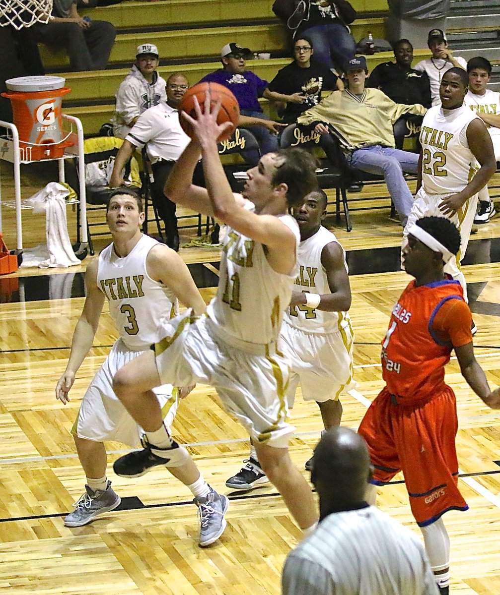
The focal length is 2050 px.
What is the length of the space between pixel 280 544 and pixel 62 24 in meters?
14.9

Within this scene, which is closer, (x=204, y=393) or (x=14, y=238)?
(x=204, y=393)

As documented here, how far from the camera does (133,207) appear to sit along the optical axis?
29.6 feet

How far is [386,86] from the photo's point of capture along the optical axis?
2200 cm

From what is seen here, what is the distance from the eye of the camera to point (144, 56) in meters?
19.8

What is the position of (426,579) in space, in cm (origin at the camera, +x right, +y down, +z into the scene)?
(36, 58, 420)

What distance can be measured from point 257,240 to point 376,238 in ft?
40.5

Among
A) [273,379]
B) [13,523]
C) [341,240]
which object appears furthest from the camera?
[341,240]

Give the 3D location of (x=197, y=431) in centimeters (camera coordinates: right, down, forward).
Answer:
(-28, 72, 1100)

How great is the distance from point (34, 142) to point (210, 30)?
753cm

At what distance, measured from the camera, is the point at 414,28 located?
82.5 feet

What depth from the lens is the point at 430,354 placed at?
23.4 feet

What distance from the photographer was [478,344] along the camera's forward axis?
1350cm

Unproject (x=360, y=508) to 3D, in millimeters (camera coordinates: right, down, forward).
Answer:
(228, 437, 4234)

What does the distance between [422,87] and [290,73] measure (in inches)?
68.6

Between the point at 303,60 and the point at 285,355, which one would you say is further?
the point at 303,60

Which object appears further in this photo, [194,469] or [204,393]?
[204,393]

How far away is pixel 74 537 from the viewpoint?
8.82 m

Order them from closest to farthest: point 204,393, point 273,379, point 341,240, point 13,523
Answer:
point 273,379, point 13,523, point 204,393, point 341,240

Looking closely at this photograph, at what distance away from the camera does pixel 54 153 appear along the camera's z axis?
17937 mm

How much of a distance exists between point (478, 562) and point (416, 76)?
14350 mm

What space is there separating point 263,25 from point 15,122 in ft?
26.5

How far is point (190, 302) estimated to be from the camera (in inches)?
336
